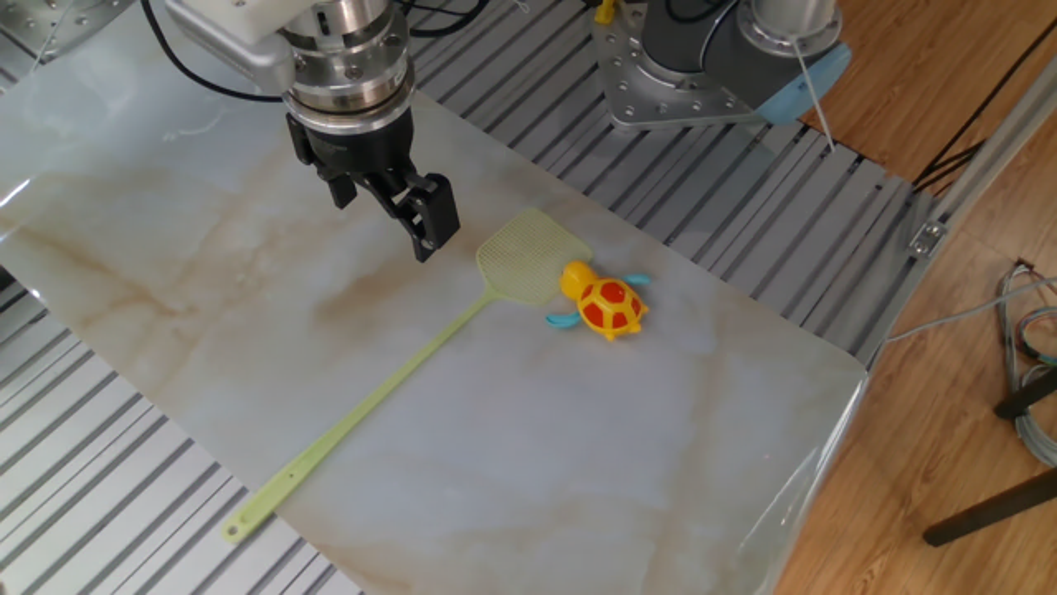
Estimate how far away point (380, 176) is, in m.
0.557
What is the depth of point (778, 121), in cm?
89.9
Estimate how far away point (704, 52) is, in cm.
91.9
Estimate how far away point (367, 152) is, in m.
0.517
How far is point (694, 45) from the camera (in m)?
0.926
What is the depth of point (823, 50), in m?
0.830
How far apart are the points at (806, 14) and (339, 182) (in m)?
0.508
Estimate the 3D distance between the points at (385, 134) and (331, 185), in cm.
13.8
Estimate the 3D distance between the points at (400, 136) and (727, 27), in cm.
52.5
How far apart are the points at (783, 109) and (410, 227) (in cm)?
50.5
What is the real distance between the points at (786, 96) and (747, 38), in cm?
7.9
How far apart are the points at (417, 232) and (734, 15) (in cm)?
52.1
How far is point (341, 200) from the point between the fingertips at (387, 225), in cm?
4.5
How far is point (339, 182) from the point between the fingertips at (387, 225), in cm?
5.3
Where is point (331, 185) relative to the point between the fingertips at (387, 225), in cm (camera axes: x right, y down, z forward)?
-4.3, -3.1, -1.7
